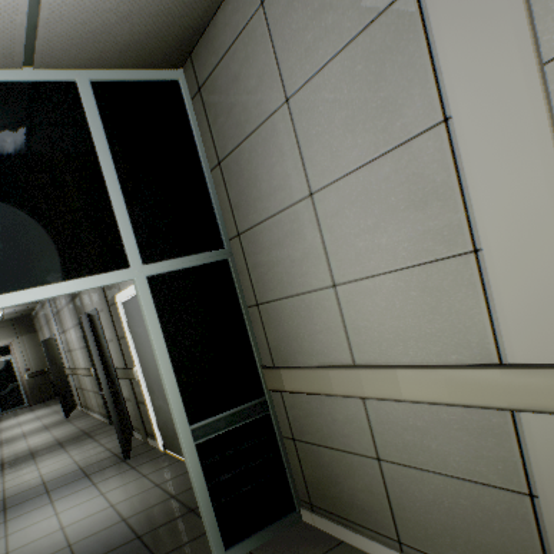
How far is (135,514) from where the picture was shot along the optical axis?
13.0 feet

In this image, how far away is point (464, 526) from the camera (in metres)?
2.04

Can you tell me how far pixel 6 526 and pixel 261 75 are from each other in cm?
504

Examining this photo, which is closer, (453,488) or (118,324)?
(453,488)

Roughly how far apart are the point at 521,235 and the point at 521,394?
0.57m

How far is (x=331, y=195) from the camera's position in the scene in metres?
2.36

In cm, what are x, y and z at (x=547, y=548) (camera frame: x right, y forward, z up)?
(105, 174, -107)

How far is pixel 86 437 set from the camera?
7956 millimetres

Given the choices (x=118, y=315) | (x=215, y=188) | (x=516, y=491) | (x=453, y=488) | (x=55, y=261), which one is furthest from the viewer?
(x=118, y=315)

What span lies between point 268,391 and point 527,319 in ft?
6.38

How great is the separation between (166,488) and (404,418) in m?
3.20

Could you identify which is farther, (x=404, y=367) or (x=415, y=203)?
(x=404, y=367)

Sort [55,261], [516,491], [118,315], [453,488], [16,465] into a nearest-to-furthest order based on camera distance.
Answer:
[516,491], [453,488], [55,261], [118,315], [16,465]

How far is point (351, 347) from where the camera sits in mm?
2444

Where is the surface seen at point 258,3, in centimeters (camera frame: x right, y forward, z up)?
(-11, 254, 136)

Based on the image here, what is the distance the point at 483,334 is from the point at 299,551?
1942mm

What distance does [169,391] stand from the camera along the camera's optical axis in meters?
2.83

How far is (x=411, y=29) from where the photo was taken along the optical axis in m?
1.87

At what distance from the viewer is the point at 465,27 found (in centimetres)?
168

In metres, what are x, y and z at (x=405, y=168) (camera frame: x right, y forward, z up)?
(0.51, 1.98, 0.42)

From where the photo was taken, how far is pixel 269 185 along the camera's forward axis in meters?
2.76

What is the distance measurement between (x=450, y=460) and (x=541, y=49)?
5.19ft
